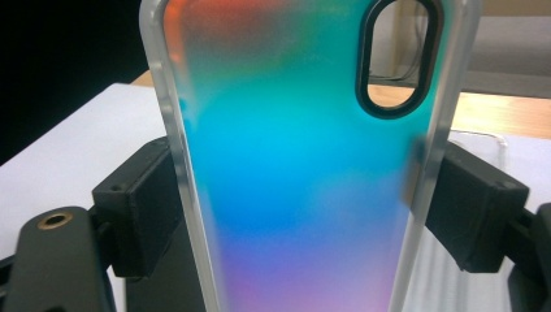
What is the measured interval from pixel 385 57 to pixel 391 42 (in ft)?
0.33

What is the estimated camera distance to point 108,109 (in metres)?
0.53

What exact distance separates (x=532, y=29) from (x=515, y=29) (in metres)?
0.07

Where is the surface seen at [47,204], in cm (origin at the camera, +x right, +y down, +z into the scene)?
(-31.1, 6.7, 38.3)

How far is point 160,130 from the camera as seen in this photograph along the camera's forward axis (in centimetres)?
44.9

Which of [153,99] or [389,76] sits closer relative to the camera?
[153,99]

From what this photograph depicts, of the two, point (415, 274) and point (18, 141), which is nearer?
point (415, 274)

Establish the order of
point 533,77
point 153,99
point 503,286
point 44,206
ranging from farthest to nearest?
1. point 533,77
2. point 153,99
3. point 44,206
4. point 503,286

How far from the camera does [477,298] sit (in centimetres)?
21.1

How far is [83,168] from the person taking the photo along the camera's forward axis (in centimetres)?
42.3

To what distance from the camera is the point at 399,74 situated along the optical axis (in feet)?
5.17

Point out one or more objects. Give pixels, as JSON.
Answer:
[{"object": "case", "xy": [306, 156]}]

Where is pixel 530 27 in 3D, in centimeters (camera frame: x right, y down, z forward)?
(133.5, -66.7, 147.0)

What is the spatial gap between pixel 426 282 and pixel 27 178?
548 millimetres

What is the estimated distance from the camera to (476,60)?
156.9cm

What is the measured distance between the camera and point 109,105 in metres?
0.54

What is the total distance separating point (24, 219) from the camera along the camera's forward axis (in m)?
0.37

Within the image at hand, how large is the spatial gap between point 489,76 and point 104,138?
5.781ft
